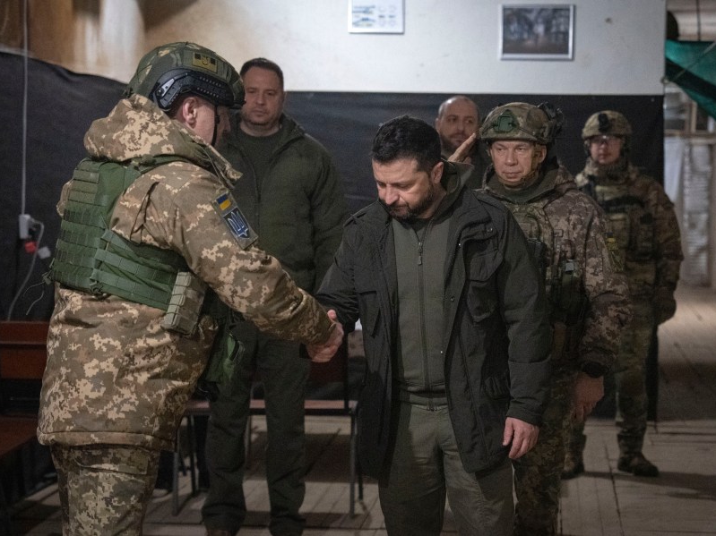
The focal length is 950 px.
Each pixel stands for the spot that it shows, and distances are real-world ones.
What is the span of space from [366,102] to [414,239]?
12.6 ft

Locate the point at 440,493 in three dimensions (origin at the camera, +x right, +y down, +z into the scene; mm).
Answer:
(257, 703, 2966)

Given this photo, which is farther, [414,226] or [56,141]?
[56,141]

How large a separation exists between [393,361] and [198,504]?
2.35m

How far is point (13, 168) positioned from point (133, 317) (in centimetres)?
243

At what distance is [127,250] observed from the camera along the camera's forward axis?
261 centimetres

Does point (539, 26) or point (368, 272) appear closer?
point (368, 272)

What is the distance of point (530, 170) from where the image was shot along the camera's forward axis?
3.46 metres

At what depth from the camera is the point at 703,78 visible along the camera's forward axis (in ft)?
21.0

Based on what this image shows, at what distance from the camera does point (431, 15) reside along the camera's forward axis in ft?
21.2

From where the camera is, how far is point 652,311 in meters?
5.42

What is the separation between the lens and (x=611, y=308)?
10.9ft

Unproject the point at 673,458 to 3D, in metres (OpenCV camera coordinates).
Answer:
(1.88, 1.14, 5.65)

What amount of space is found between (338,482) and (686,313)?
318 inches

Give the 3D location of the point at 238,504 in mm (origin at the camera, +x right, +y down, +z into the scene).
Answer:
(-531, 1054, 4258)

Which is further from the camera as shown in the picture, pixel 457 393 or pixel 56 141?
pixel 56 141

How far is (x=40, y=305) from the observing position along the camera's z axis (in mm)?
5015

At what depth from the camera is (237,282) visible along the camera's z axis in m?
2.60

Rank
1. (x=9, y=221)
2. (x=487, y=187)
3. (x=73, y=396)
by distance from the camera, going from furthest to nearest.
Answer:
(x=9, y=221) > (x=487, y=187) > (x=73, y=396)

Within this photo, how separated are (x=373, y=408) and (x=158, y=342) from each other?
2.22 feet

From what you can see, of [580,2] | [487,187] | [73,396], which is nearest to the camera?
[73,396]

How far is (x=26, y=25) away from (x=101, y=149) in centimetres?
245

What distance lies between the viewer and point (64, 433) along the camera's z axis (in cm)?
260
